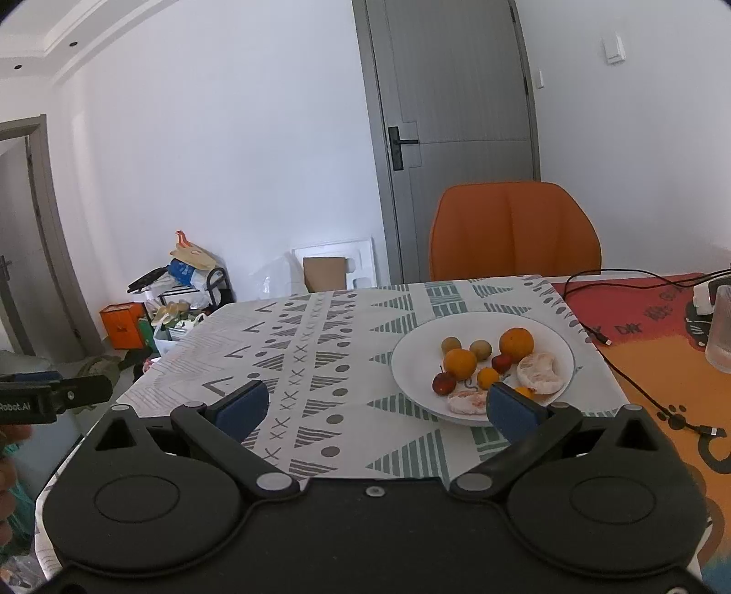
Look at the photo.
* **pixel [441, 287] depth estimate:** 0.63 m
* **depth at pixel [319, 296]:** 0.67 m
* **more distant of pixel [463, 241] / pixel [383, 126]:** pixel [383, 126]
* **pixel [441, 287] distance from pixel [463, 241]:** 0.25 m
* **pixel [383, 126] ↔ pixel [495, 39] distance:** 0.81 m
